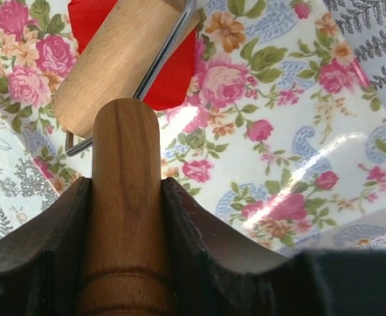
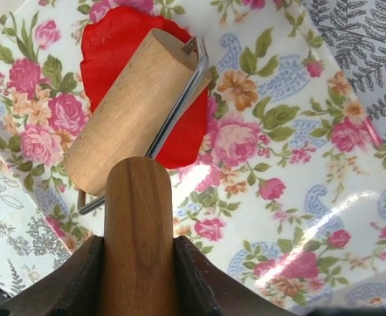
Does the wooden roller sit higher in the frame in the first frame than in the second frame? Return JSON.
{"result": "yes"}
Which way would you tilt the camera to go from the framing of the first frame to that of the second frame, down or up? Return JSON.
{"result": "up"}
